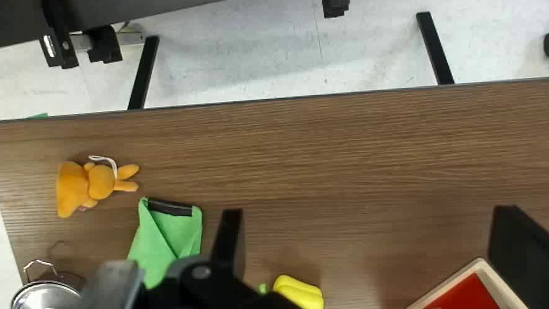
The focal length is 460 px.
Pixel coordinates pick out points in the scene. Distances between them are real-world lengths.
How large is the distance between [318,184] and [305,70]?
71.6 centimetres

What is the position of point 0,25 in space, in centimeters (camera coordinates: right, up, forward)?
(-29.0, 13.7, 50.6)

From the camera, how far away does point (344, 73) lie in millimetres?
1162

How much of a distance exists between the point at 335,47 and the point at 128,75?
535 millimetres

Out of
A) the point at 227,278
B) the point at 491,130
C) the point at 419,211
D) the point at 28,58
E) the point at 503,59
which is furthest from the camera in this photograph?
the point at 28,58

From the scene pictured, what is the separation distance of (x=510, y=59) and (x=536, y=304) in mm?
1142

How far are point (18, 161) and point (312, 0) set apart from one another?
0.795m

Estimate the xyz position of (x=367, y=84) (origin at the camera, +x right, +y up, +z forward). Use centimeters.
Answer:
(23.8, 17.8, 116.6)

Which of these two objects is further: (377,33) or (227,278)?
(377,33)

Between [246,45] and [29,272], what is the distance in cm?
76.1

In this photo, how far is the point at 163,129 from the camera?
0.495 meters

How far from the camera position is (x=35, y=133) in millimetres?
512

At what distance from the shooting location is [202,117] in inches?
19.17

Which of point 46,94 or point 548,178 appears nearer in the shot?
point 548,178

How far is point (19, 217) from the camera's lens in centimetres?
54.4

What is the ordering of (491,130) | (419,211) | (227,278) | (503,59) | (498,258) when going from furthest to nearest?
(503,59), (419,211), (491,130), (498,258), (227,278)

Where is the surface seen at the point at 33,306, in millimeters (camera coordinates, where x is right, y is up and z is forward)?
(-288, -182, 552)

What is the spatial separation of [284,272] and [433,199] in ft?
0.621

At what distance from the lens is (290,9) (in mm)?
1124

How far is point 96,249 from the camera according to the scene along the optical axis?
54.7 cm

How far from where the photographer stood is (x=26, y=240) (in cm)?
55.3

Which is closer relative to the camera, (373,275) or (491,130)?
(491,130)

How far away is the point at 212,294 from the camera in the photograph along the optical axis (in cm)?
10.5
